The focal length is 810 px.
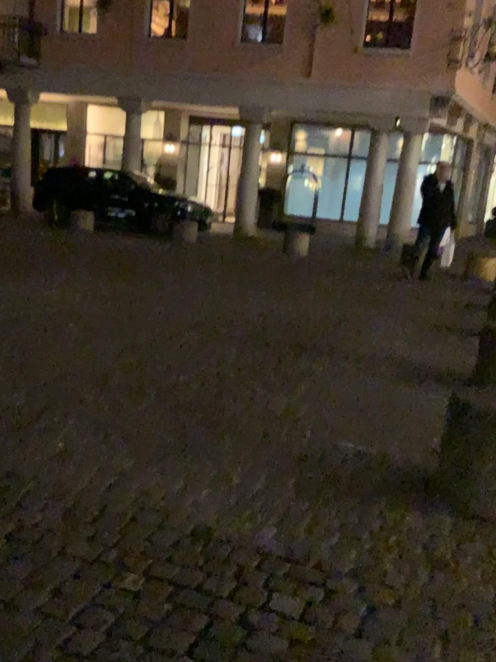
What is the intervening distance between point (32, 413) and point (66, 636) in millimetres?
1733

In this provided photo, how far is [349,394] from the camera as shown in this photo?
451cm

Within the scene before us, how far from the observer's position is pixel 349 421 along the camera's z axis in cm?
405

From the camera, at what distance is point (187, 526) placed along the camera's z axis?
2662 mm

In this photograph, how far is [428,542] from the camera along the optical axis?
278cm

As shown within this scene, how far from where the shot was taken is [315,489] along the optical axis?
311cm

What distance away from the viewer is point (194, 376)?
4608mm

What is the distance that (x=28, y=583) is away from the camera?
219cm

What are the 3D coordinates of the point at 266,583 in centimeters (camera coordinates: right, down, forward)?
(5, 74, 235)

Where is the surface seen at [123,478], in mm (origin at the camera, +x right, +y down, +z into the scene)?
(-467, 550, 2984)

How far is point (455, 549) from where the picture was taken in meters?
2.76

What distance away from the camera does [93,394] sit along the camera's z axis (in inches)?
157

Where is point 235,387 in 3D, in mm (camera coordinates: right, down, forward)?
(-65, 314, 4449)
